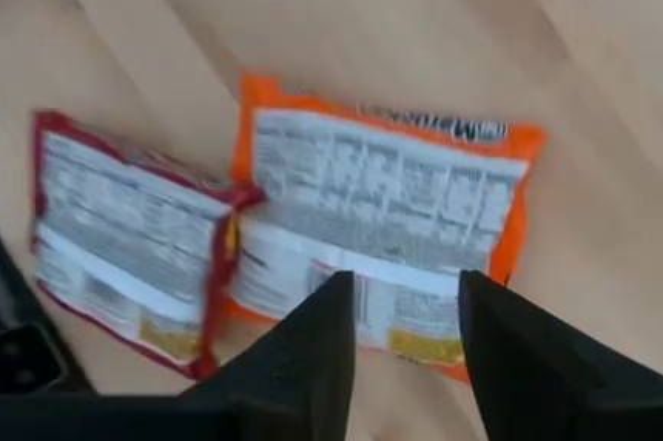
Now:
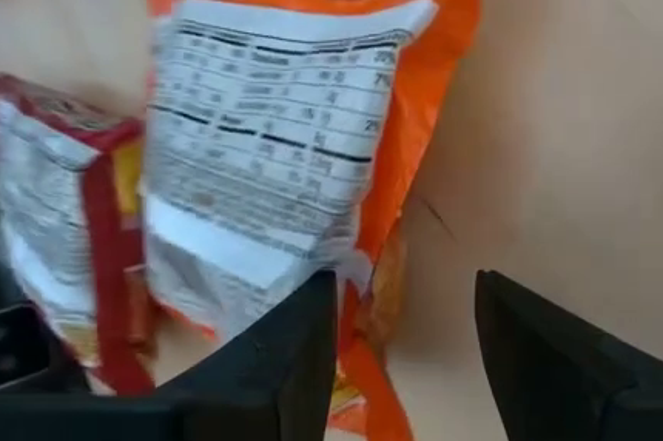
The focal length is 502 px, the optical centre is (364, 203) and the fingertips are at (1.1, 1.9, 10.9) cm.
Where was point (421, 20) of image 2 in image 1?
[524, 172]
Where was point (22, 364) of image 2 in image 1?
[39, 378]
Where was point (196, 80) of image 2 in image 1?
[363, 176]
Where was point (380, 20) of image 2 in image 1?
[496, 164]
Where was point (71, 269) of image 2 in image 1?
[193, 291]
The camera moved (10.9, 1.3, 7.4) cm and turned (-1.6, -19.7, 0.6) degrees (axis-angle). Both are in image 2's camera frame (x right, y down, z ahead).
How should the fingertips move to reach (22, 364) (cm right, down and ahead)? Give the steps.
Match in image 1: (39, 378)
Lens distortion: small
With the camera's turn undone = (39, 378) rotated by (1.6, 19.7, -0.6) degrees = (249, 342)
Shift in x = 249 - 22 = 227 px
Pixels from centre = 249 - 364 = -115 px
Depth = (focal length * move right - pixels from centre * move ahead) / shift = (502 * 10.9 - (-115) * 7.4) / 227 = (5471.8 - (-851)) / 227 = 6322.8 / 227 = 27.9 cm
Right of the camera ~ -19.3 cm
Down from the camera ~ 9.1 cm
Offset = (right, down, depth) - fingertips = (-19.3, 9.1, 27.9) - (1.1, 1.9, 10.9) = (-20.4, 7.2, 17.0) cm
Between the fingers? no
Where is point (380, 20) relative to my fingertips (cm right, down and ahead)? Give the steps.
Match in image 1: (496, 164)
Lens distortion: small
With the camera's turn undone = (496, 164) rotated by (1.6, 19.7, -0.6) degrees = (708, 139)
Shift in x = 708 - 380 = 328 px
Pixels from centre = 708 - 364 = 344 px
Depth = (focal length * move right - pixels from centre * move ahead) / shift = (502 * 10.9 - 344 * 7.4) / 328 = (5471.8 - 2545.6) / 328 = 2926.2 / 328 = 8.9 cm
Right of the camera = (x - centre x) * depth / focal length = (380 - 364) * 8.9 / 502 = 0.3 cm
Down from the camera = (y - centre y) * depth / focal length = (20 - 203) * 8.9 / 502 = -3.2 cm
Offset = (right, down, depth) - fingertips = (0.3, -3.2, 8.9) - (1.1, 1.9, 10.9) = (-0.8, -5.1, -2.0) cm
Between the fingers? no
